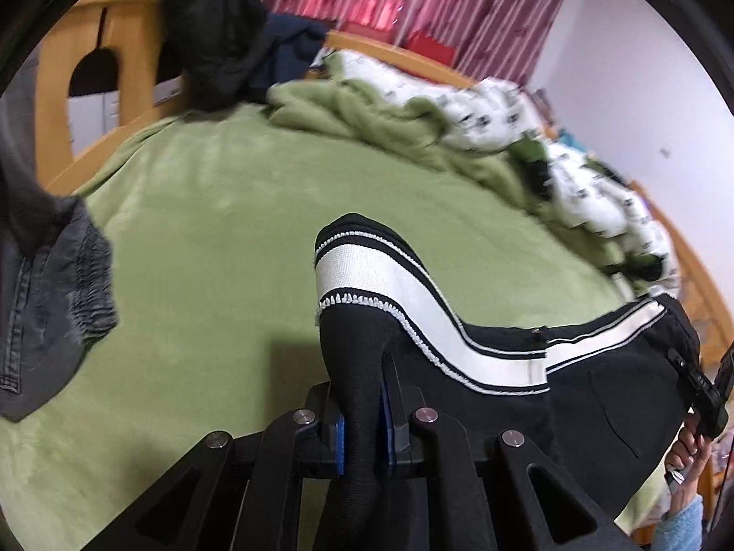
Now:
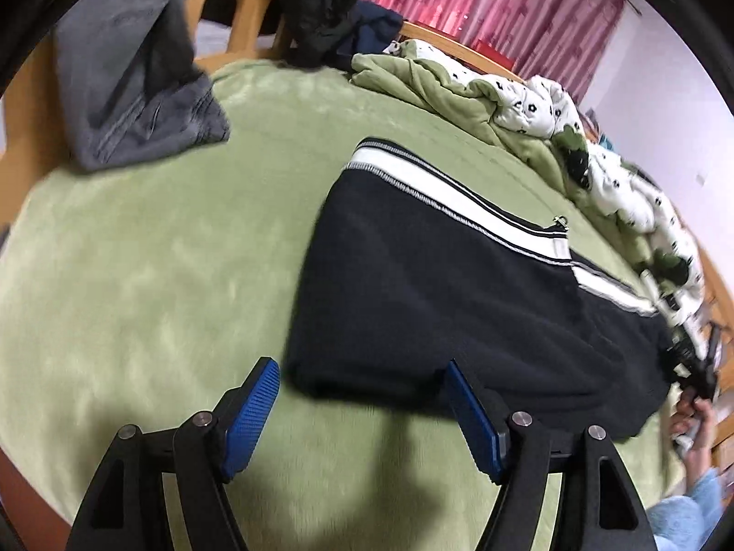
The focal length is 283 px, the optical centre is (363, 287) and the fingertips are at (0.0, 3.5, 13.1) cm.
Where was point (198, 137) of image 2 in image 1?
[85, 341]
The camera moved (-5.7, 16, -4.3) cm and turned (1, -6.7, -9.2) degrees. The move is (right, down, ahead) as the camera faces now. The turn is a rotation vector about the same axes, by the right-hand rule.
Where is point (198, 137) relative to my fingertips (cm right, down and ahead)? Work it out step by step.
Match in image 1: (85, 341)
Lens distortion: too large to triangulate
Depth by eye ≈ 21.8 cm
Right of the camera ≈ -16.5 cm
Down from the camera ≈ -15.1 cm
From the fingertips = (right, down, depth) - fingertips = (-16.5, -15.1, 21.8) - (0.0, 3.5, 13.1) = (-16.5, -18.6, 8.7) cm
Is that point where the fingertips would close? no
